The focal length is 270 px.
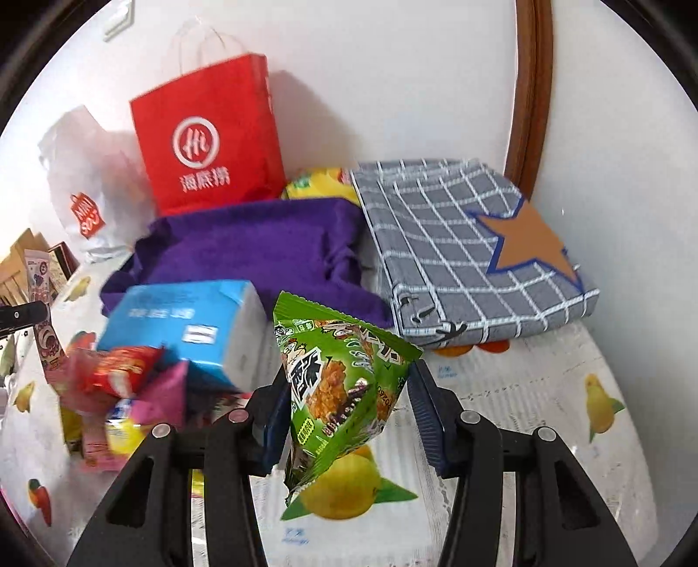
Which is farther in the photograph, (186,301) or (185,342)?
(186,301)

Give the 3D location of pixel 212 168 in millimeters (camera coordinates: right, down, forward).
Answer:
(-217, -197, 336)

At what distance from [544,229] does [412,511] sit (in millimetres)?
360

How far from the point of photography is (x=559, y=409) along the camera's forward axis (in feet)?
0.546

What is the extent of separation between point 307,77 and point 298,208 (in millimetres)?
243

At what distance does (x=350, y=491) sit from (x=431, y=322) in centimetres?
13.8

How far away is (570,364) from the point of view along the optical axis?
0.198 meters

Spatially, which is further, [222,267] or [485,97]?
[485,97]

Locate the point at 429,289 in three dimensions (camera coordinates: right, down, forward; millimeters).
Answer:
(65, -6, 226)

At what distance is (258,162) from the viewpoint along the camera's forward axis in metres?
0.337

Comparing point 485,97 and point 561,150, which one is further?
point 485,97

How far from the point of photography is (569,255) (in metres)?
0.259

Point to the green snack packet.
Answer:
[345, 384]

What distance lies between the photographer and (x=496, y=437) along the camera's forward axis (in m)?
0.063

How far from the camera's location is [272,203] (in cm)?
37.7

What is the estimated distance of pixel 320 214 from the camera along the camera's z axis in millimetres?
372

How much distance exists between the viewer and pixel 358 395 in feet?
0.251

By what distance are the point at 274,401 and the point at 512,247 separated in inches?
12.72
